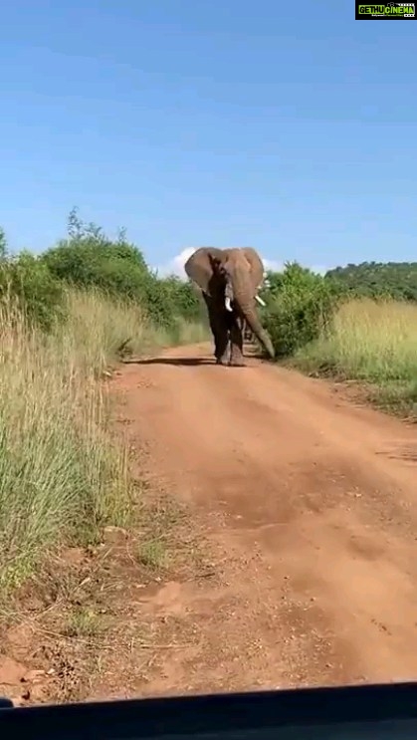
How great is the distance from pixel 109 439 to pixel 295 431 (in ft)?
12.0

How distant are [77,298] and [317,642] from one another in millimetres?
15507

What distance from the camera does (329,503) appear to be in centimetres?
749

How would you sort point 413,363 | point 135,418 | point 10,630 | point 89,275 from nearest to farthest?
point 10,630 → point 135,418 → point 413,363 → point 89,275

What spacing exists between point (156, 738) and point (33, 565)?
12.1 feet

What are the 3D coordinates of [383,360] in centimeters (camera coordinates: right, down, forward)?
(278, -16, 1642)

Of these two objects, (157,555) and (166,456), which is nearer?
(157,555)

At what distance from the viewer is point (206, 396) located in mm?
13586

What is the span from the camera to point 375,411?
494 inches

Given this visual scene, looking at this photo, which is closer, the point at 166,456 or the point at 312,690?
the point at 312,690

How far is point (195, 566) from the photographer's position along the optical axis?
6004 millimetres

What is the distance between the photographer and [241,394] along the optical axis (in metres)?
13.9

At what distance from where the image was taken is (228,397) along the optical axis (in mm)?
13641

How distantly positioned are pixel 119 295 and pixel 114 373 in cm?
1265

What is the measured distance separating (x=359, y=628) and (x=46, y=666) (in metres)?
1.48

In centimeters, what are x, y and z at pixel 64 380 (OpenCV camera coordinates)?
(-101, 8, 720)

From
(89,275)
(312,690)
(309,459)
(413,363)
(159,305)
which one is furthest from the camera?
(159,305)

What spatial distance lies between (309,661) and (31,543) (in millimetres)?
1591

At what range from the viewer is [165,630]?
4984 millimetres

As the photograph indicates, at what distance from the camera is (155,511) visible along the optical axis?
717 centimetres

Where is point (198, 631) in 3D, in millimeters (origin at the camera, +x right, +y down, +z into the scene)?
(-48, 1256, 4957)

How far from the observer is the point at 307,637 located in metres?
4.82
